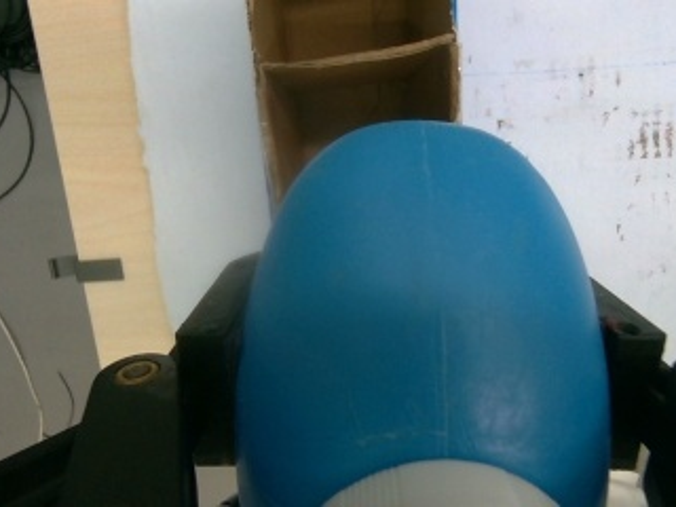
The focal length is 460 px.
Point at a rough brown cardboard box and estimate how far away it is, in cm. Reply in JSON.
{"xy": [353, 58], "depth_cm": 22.8}
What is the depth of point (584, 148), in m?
0.398
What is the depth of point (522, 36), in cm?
37.8
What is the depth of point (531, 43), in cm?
37.9
